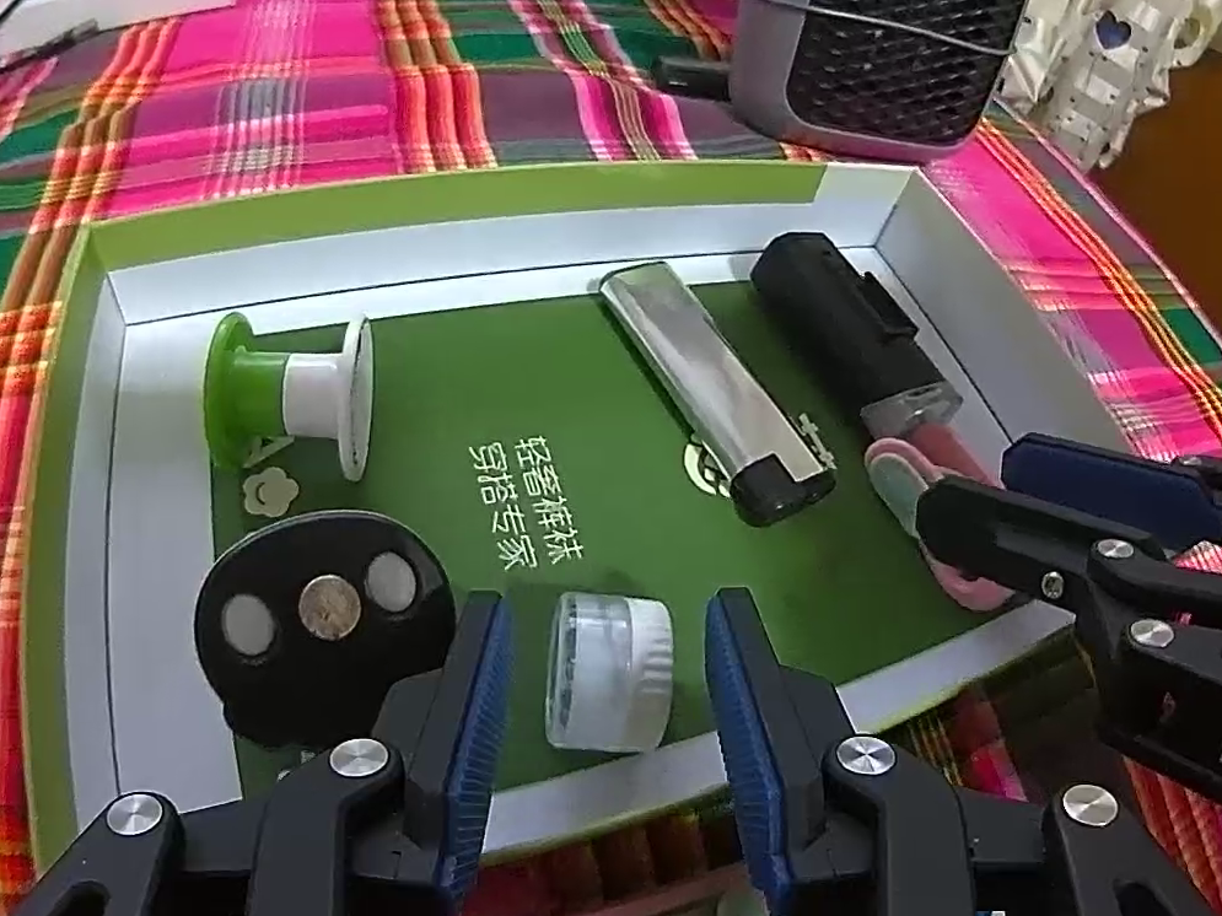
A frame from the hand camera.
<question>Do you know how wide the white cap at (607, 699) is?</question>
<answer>Approx. 0.019 m</answer>
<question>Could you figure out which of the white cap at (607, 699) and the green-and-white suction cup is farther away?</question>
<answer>The green-and-white suction cup</answer>
